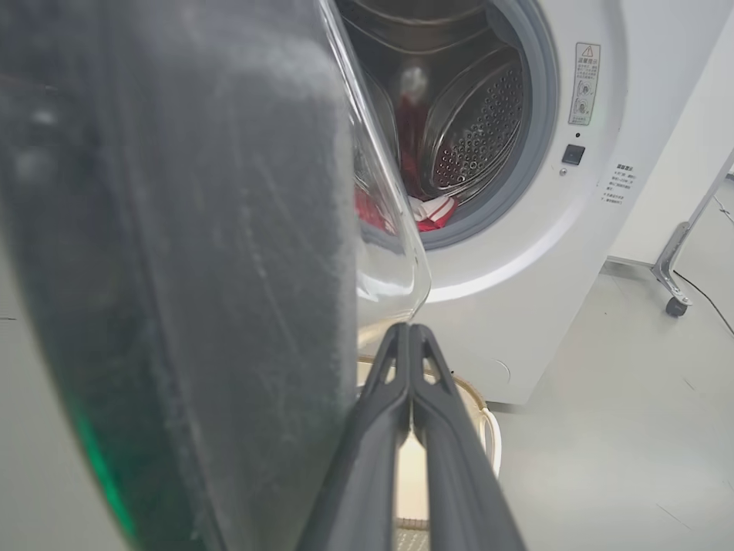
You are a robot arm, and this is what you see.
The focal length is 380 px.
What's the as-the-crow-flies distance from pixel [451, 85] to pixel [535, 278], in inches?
I get 16.0 in.
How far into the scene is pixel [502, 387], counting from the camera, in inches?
About 24.1 in from the camera.
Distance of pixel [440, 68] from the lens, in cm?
It's 66.8 cm away.
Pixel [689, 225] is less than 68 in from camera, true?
Yes
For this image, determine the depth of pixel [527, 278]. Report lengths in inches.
19.2 in or so.
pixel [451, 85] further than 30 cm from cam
Yes
